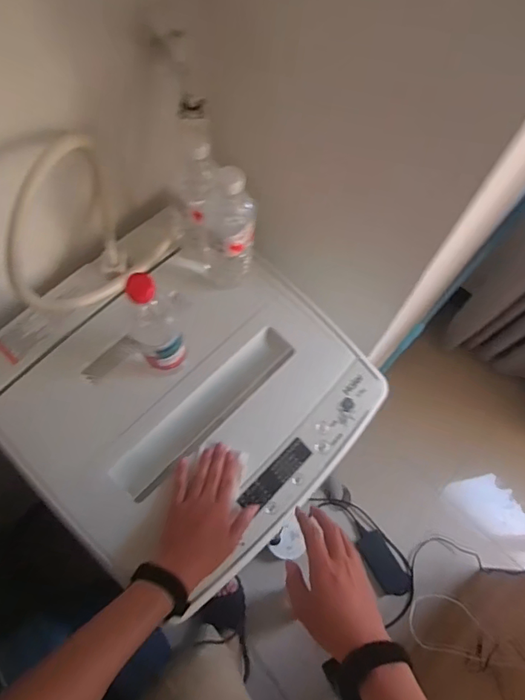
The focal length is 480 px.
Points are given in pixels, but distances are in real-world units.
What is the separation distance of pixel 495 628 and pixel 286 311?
1020 millimetres

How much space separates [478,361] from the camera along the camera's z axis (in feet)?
5.472

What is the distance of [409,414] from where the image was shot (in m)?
1.682

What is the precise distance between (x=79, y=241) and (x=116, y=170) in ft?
0.411

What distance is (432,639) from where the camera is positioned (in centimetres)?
135.6

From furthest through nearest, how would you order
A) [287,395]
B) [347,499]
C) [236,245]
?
[347,499] > [287,395] > [236,245]

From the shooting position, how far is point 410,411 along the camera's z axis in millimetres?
1685

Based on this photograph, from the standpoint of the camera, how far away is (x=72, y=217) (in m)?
0.750

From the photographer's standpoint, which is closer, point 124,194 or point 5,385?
point 5,385

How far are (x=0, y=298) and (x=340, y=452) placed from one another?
0.616m

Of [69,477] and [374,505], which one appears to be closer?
[69,477]

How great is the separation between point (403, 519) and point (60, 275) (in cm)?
128.5

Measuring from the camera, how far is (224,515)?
2.118ft

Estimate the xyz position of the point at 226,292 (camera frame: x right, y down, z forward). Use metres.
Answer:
(-0.058, -0.093, 0.786)

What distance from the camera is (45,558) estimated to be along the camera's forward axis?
1.077 m

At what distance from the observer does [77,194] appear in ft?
2.402

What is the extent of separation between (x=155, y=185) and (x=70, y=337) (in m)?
0.294

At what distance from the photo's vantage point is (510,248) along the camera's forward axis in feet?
4.001

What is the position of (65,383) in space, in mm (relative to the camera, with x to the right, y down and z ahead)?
(-292, 50, 717)

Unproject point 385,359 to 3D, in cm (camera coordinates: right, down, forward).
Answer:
(33.7, 2.6, 132.7)

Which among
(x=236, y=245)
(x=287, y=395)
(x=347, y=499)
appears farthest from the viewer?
(x=347, y=499)

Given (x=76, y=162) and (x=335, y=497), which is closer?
(x=76, y=162)

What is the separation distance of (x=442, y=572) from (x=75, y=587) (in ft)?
3.502
